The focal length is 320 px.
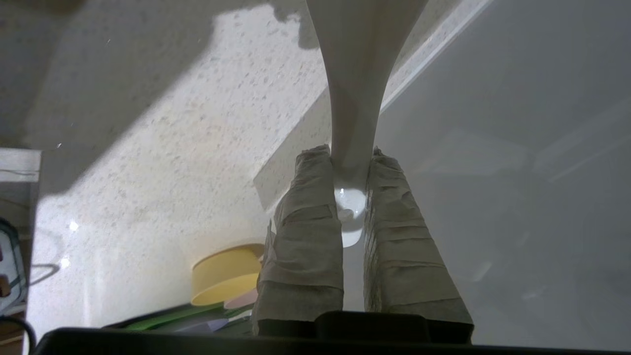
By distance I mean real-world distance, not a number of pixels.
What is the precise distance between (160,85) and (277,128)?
104 millimetres

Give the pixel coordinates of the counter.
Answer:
[162, 148]

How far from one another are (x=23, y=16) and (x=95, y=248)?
25.0 cm

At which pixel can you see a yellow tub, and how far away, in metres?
(224,276), 0.442 metres

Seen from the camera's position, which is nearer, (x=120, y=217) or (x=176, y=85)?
(x=176, y=85)

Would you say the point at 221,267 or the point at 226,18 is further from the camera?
the point at 221,267

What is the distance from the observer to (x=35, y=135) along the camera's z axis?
187mm

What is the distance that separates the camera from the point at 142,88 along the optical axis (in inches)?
7.49

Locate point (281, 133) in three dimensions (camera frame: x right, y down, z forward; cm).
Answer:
(-3.2, -4.0, 28.3)

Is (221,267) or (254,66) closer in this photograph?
(254,66)

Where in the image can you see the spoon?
(357,73)

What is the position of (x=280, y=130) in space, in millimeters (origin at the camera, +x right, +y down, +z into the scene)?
(-32, -42, 278)

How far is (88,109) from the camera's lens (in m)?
0.19

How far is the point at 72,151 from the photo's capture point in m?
0.21

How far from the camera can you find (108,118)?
19.8 cm

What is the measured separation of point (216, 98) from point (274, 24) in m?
0.07

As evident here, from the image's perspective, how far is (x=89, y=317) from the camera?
1.524ft

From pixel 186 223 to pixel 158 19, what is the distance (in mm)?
236

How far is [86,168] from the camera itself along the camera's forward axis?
22.6 centimetres

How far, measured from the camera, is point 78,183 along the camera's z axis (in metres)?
0.23
